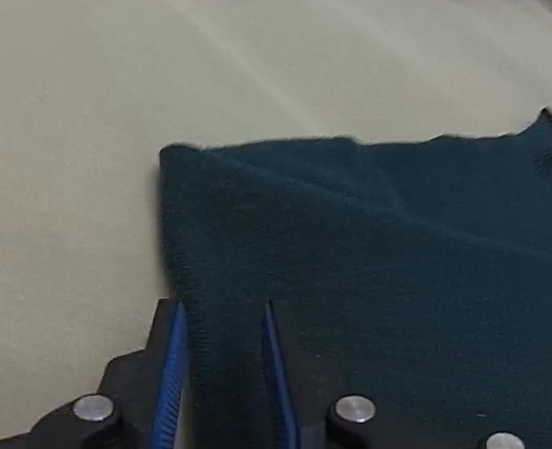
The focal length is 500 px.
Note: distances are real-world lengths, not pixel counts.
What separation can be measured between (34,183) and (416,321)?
0.425 ft

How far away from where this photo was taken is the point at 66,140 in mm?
161

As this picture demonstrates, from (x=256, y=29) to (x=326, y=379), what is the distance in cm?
19.0

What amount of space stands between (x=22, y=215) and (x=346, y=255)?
4.03 inches

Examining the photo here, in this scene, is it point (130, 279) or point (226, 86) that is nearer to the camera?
point (130, 279)

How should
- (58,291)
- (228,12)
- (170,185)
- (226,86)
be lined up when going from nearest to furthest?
(58,291)
(170,185)
(226,86)
(228,12)

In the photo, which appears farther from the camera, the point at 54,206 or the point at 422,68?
the point at 422,68

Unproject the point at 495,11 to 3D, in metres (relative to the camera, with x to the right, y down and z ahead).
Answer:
(0.190, -0.173, 0.365)

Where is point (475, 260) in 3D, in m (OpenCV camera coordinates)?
(0.073, 0.014, 0.172)

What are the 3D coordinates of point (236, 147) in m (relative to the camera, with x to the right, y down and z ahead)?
(-0.014, -0.028, 0.180)

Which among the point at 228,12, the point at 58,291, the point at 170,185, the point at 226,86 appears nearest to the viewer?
the point at 58,291

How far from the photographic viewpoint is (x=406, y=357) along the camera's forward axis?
0.145 meters

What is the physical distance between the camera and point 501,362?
5.99 inches

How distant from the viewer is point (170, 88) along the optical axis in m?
0.191

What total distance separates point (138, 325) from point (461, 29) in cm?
29.4

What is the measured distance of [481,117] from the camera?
25.2cm

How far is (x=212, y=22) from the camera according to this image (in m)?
0.226

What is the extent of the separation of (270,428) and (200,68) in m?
0.147

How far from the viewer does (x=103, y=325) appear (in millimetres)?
129

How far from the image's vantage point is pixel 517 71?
305 millimetres

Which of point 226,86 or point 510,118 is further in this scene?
point 510,118

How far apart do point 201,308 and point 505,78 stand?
257 mm

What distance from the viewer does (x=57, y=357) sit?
12.0cm
